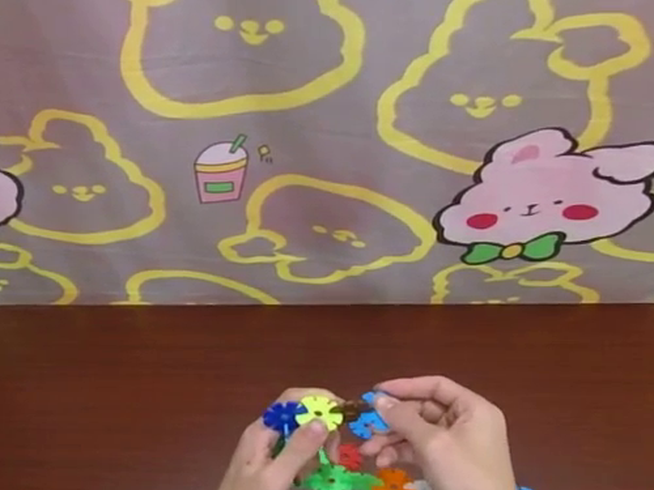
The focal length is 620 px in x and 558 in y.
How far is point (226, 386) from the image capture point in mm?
710

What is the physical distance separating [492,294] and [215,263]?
0.331 meters

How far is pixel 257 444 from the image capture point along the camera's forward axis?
41.7cm

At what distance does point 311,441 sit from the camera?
0.399 meters

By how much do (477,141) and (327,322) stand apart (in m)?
0.311

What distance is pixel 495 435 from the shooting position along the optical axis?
15.84 inches

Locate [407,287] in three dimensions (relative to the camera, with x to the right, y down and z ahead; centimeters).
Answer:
(9.2, 5.8, 76.6)

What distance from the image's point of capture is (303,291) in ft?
2.559

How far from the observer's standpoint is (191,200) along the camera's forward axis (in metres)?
0.638

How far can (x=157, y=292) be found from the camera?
0.769 metres

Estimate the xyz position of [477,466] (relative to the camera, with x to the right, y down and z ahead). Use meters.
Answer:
(0.089, 0.149, 0.384)

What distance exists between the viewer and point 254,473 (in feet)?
1.304

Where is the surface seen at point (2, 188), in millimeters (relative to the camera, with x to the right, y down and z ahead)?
(-350, -70, 626)

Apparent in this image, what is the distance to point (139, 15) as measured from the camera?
49.2cm
